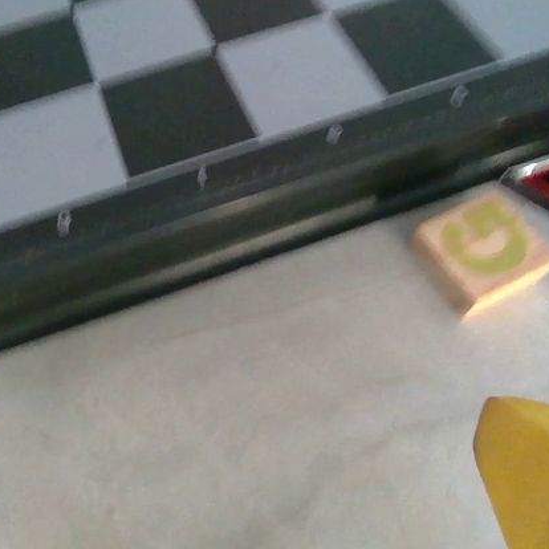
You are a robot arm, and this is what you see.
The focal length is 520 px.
Compared with the jaws, the small wooden block seen at <483, 253> is off to the right.
Along where the gripper points, the separation between its tips and the small wooden block seen at <483, 253> is 69 millimetres.
